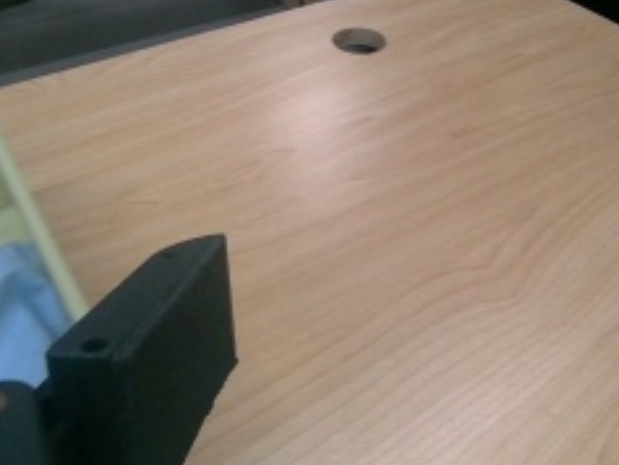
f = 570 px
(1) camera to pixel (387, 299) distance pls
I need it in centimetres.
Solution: 31.5 cm.
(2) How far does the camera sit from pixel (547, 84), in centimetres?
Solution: 46.5 cm.
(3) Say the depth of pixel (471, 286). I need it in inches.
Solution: 12.6 in.
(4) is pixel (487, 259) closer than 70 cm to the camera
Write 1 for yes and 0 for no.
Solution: 1
